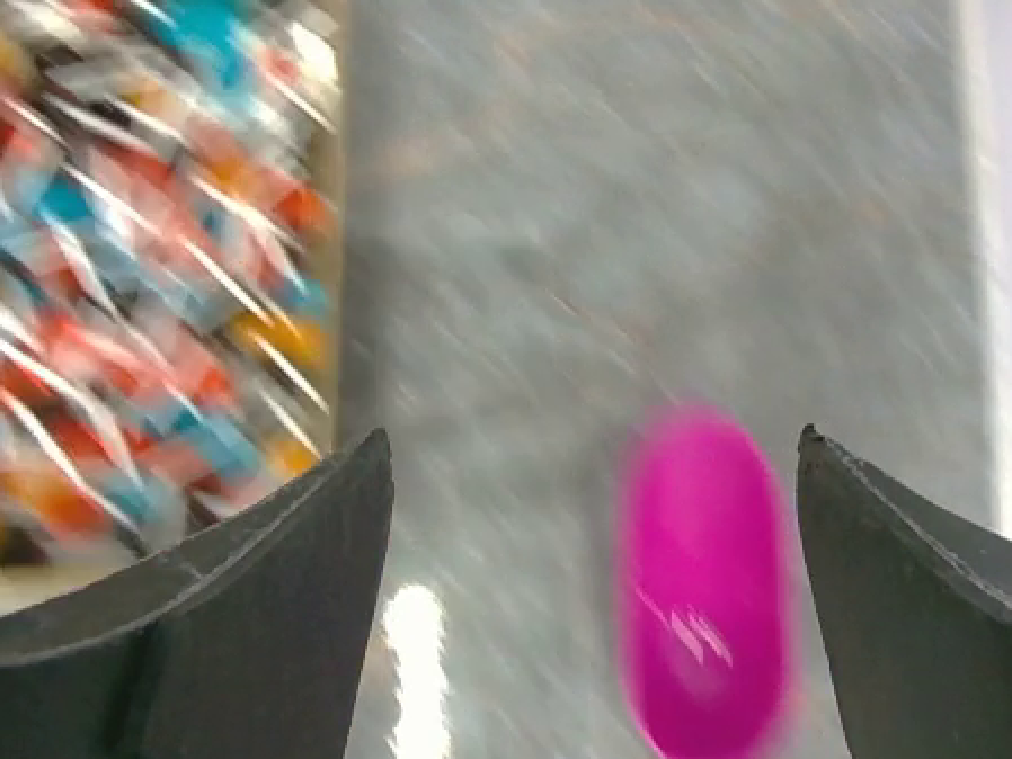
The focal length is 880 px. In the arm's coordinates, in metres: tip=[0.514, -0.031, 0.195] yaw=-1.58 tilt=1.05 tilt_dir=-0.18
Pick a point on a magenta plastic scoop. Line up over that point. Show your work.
Magenta plastic scoop: pixel (702, 579)
Where the gripper would land: (456, 471)
Gap right in the picture ~ 0.082 m
Gap up in the picture ~ -0.038 m
Picture right, in the arm's axes = (cos(yaw), sin(yaw)) = (cos(-1.58), sin(-1.58)) = (-0.009, -1.000)
Picture up, in the arm's axes = (-sin(yaw), cos(yaw)) = (1.000, -0.009)
Move = gap right * picture right + gap up * picture up = 0.082 * (-0.009, -1.000) + (-0.038) * (1.000, -0.009) = (-0.039, -0.082) m
New position = tip + move = (0.514, -0.031) + (-0.039, -0.082) = (0.475, -0.113) m
Length of the move = sqrt((-0.039)**2 + (-0.082)**2) = 0.091 m
Already lined up (within 0.02 m)? 0.091 >= 0.02, so no
